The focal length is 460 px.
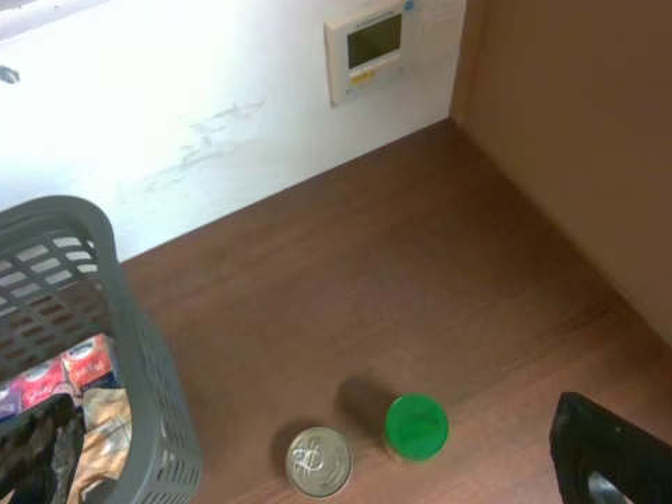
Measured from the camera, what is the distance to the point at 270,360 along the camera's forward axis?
0.610 metres

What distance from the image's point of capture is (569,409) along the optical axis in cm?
8.9

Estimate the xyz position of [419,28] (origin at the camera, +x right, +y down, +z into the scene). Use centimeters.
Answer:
(11.6, -31.2, 63.5)

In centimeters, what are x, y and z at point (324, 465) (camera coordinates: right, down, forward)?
(-1.4, 24.2, 51.3)

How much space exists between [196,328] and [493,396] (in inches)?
15.99

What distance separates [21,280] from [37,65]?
8.50 inches

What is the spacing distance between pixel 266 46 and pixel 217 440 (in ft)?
1.593

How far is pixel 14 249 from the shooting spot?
419 millimetres

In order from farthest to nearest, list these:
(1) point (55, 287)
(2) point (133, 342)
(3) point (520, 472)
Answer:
(3) point (520, 472) → (1) point (55, 287) → (2) point (133, 342)

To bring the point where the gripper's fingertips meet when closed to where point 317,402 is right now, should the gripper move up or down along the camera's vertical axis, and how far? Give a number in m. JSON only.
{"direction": "down", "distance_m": 0.157}

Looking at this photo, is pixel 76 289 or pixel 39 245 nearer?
pixel 39 245

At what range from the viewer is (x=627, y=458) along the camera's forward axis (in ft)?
0.235

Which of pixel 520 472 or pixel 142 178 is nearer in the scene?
pixel 520 472

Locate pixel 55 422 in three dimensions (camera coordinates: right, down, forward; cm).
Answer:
(-5.3, 3.2, 8.4)

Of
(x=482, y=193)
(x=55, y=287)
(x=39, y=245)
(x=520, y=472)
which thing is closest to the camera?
(x=39, y=245)

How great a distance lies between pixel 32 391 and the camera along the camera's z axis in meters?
0.520

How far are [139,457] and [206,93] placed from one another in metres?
0.413

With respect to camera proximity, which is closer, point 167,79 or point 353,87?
point 167,79

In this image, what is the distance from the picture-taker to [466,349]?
1.986 feet

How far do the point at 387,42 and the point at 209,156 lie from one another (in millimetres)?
291

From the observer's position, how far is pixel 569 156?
2.034ft

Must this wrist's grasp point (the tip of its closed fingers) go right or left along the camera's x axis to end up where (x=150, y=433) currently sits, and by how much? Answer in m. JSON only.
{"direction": "left", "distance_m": 0.126}

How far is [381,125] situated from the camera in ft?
2.476

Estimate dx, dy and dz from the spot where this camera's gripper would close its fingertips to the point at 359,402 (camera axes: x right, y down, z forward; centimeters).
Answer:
(3.3, 15.6, 48.2)

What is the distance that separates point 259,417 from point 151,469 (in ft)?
0.907

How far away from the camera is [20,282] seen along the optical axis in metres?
0.453

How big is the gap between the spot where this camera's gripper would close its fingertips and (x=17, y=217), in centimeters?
43.2
